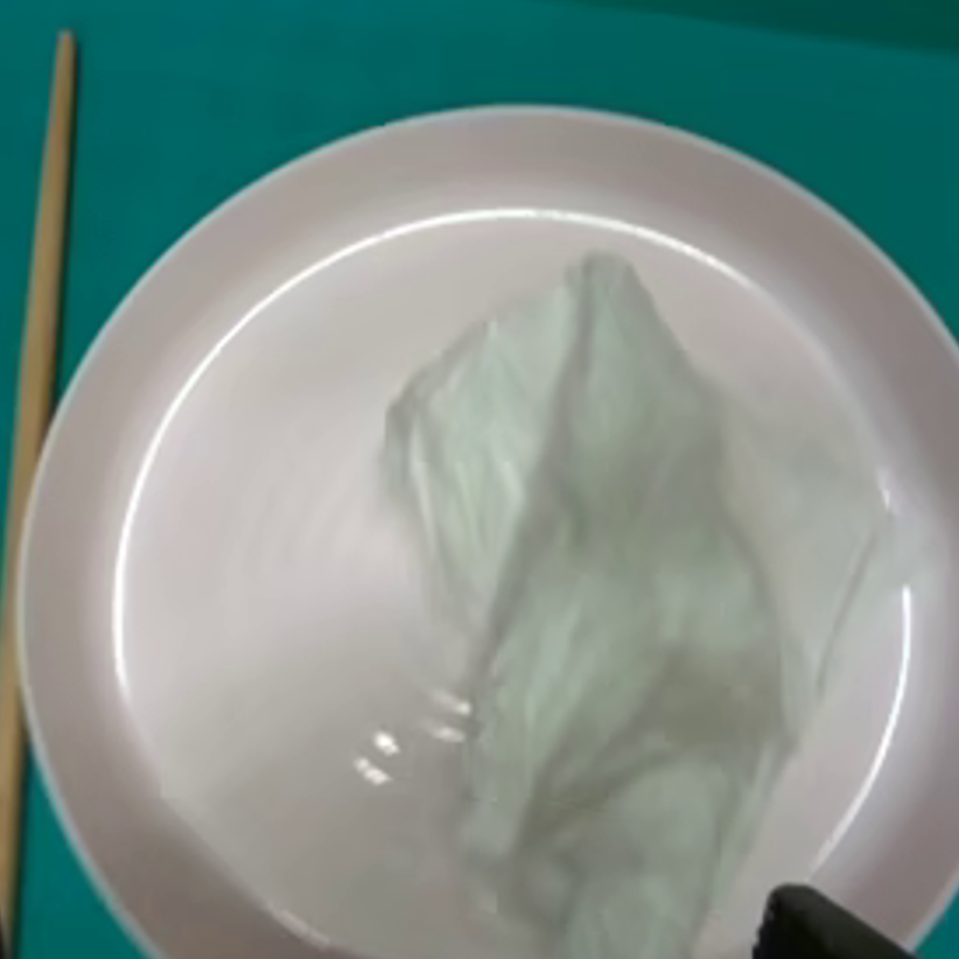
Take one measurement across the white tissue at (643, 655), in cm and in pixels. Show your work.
Real size: about 12.2 cm
Edge pixels: (567, 279), (699, 927)
Apparent size = sqrt((699 - 567)^2 + (927 - 279)^2) = 661 px
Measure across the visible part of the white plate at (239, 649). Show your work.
Real size: about 18.1 cm
Edge pixels: (120, 919), (921, 301)
Apparent size = sqrt((921 - 120)^2 + (919 - 301)^2) = 1012 px
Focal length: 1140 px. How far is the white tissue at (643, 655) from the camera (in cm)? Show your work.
Distance = focal length * real size / apparent size = 1140 * 12.2 / 661 = 21.0 cm
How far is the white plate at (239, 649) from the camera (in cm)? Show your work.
Distance = focal length * real size / apparent size = 1140 * 18.1 / 1012 = 20.4 cm
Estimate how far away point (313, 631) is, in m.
0.23
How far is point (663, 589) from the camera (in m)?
0.21
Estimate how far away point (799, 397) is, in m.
0.21
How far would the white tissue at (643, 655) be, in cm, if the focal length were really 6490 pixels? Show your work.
Distance = focal length * real size / apparent size = 6490 * 12.2 / 661 = 119.8 cm
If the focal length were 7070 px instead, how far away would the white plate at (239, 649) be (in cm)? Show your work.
Distance = focal length * real size / apparent size = 7070 * 18.1 / 1012 = 126.4 cm
